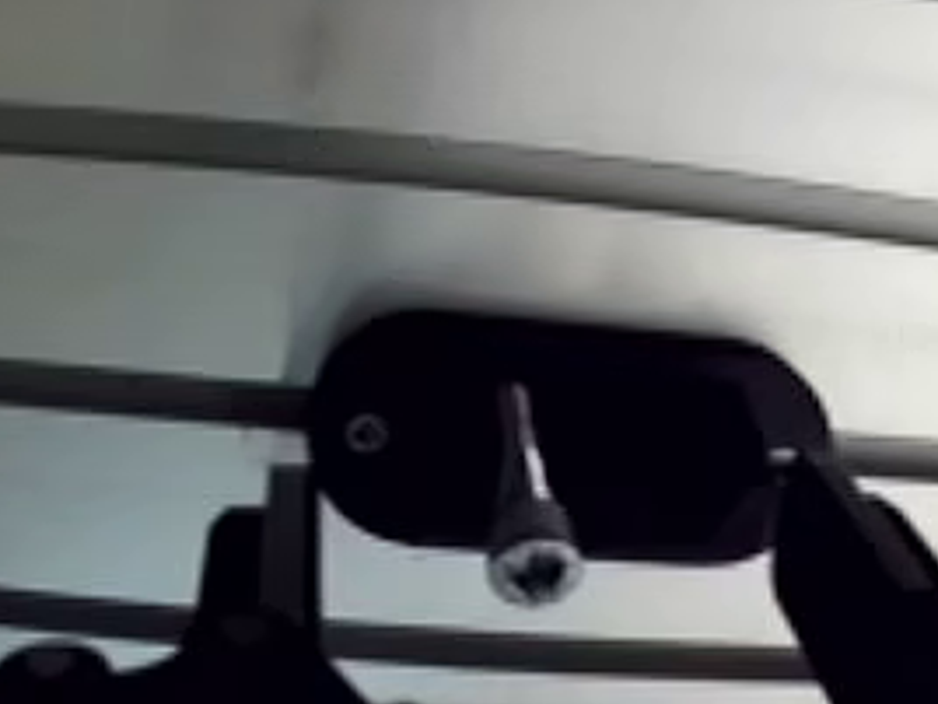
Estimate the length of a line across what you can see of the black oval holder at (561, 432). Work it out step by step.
Real span: about 9.0 cm
Opposite edges: (301, 420), (769, 461)
Span in the image = sqrt((769 - 301)^2 + (461 - 420)^2) = 470 px
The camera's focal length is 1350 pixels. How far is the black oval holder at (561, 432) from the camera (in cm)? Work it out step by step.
Distance = focal length * real span / span in the image = 1350 * 9.0 / 470 = 25.9 cm
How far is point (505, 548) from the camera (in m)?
0.210
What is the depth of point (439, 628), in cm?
27.6
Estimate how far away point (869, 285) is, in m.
0.254
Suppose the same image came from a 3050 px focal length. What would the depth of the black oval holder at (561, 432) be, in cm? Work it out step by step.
Distance = focal length * real span / span in the image = 3050 * 9.0 / 470 = 58.4 cm
